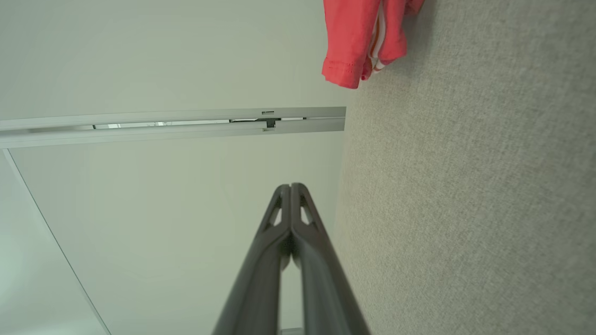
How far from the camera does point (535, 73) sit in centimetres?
12.6

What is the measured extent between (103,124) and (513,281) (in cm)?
85.1

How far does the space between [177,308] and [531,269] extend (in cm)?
120.6

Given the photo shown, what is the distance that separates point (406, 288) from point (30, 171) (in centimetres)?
98.9

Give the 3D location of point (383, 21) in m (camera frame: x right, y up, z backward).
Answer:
(0.062, 0.106, -0.193)

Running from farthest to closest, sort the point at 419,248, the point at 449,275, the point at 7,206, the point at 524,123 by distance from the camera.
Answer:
the point at 7,206 > the point at 419,248 > the point at 449,275 > the point at 524,123

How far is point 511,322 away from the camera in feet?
0.470

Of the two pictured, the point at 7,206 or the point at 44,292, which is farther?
the point at 44,292

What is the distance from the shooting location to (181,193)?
80.0 cm

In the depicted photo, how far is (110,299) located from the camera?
95.5cm

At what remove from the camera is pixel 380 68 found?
8.86 inches

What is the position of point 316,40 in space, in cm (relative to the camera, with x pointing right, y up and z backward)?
(4.7, 32.5, -67.4)

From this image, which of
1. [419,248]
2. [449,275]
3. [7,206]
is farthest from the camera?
[7,206]

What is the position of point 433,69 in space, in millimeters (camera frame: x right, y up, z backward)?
(98, 72, -196)

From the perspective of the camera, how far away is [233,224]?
2.899ft

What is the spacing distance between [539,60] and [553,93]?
18 mm

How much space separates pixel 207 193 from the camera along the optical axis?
81.6 cm

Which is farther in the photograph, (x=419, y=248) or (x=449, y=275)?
(x=419, y=248)

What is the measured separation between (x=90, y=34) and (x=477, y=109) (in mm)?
791

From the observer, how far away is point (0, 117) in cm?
64.4

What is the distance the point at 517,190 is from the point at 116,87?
805mm

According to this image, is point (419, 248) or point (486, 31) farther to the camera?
point (419, 248)

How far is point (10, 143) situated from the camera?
0.639 meters
